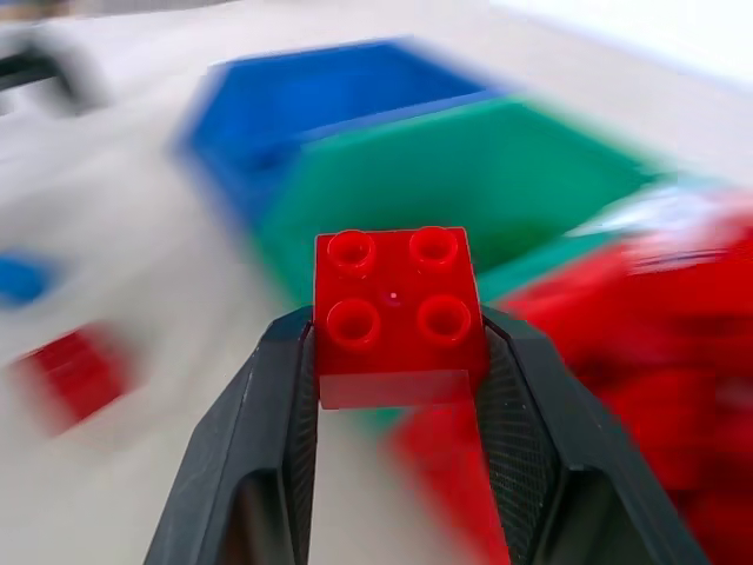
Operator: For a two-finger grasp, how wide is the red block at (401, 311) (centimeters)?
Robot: around 3.1 centimeters
